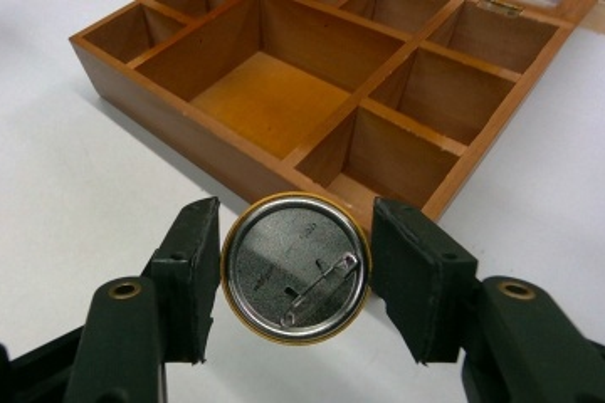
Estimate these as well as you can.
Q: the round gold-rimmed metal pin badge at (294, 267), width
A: 3.6 centimeters
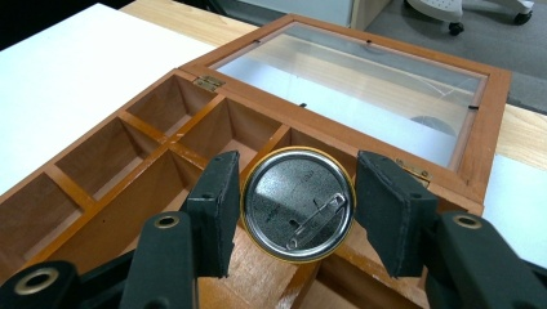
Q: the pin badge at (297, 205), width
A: 3.7 centimeters
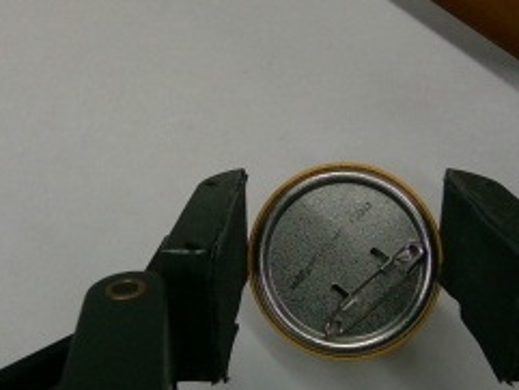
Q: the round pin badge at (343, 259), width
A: 3.6 centimeters
